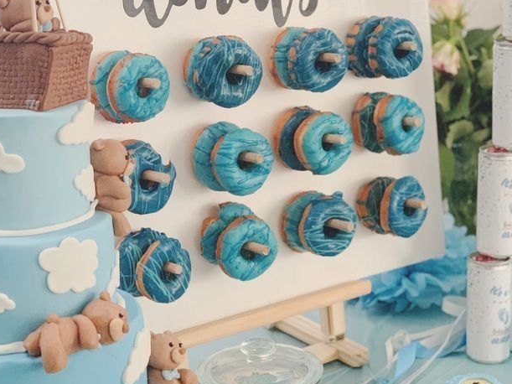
In reality, the silver drink can at pixel (488,308) is 0.05 meters wide.
The distance between the lens and the glass jar lid is 1.66 meters.
The span of the brown teddy bear figurine at pixel (112,181) along its longest direction is 0.09 meters.
